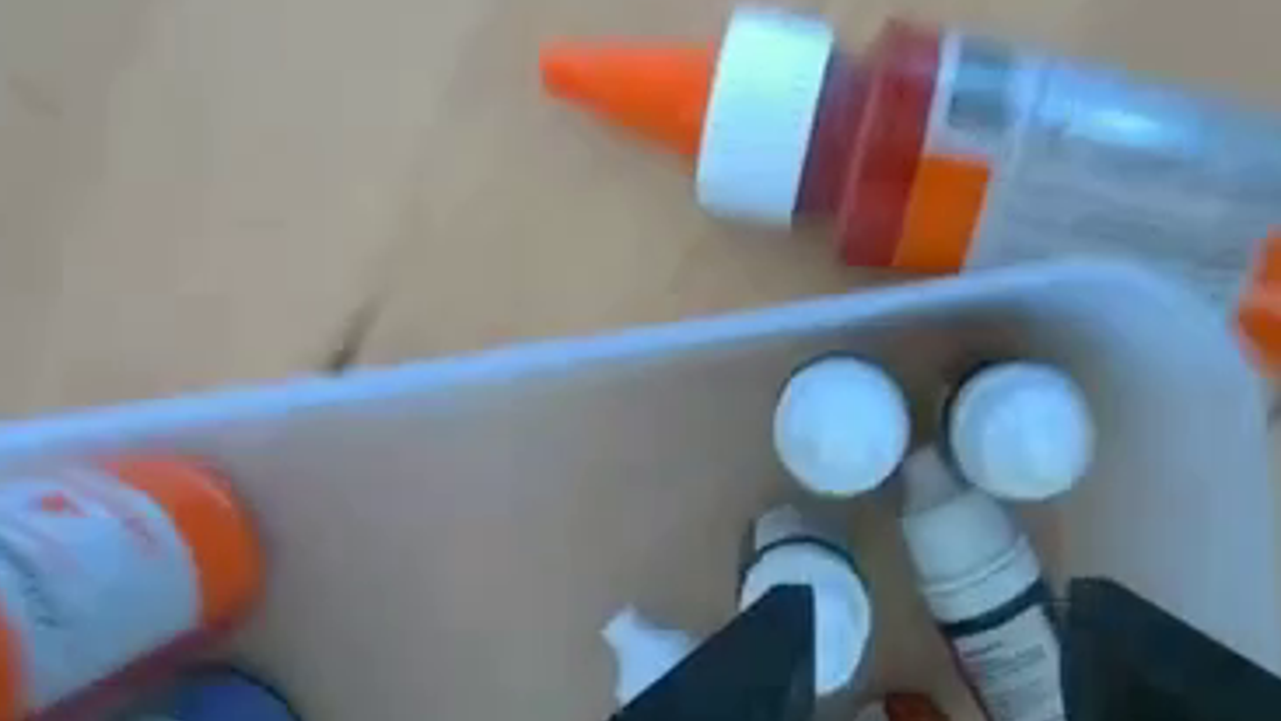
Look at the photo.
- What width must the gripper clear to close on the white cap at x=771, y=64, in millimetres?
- Around 14 mm.
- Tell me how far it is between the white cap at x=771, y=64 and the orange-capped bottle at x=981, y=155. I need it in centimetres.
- Around 3 cm.
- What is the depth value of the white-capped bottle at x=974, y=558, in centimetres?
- Around 17 cm.
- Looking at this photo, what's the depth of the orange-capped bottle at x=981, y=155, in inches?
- Around 6 in.
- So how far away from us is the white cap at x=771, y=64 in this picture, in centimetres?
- Around 15 cm.
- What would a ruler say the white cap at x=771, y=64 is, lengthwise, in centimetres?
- Around 3 cm.
